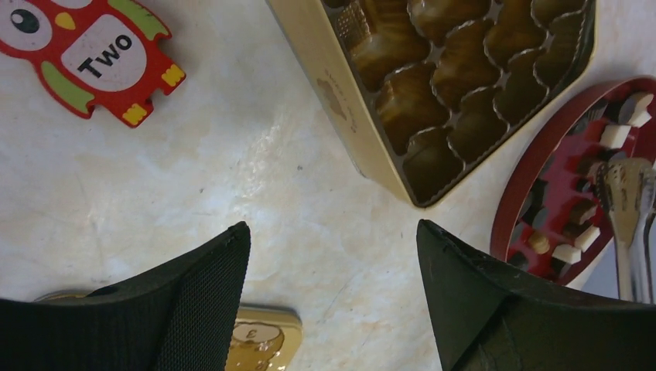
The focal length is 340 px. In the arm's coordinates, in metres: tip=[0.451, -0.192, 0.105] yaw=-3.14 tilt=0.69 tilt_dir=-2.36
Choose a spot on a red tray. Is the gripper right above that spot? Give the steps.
Red tray: pixel (552, 143)
Going straight down, the gripper lands at: (267, 171)
Error right in the picture ≈ 0.277 m
Error up in the picture ≈ -0.011 m, after correcting for the viewing angle (in raw pixels, the point is above the landing spot)
Picture right, in the arm's axes = (cos(yaw), sin(yaw)) = (cos(-3.14), sin(-3.14)) = (-1.000, -0.002)
Picture up, in the arm's axes = (-sin(yaw), cos(yaw)) = (0.002, -1.000)
Move = error right * picture right + error up * picture up = 0.277 * (-1.000, -0.002) + (-0.011) * (0.002, -1.000) = (-0.277, 0.010) m
Goal = tip + move = (0.451, -0.192) + (-0.277, 0.010) = (0.174, -0.182) m
Distance to move = sqrt((-0.277)^2 + 0.010^2) = 0.277 m
Lined up (within 0.02 m)? 0.277 >= 0.02, so no
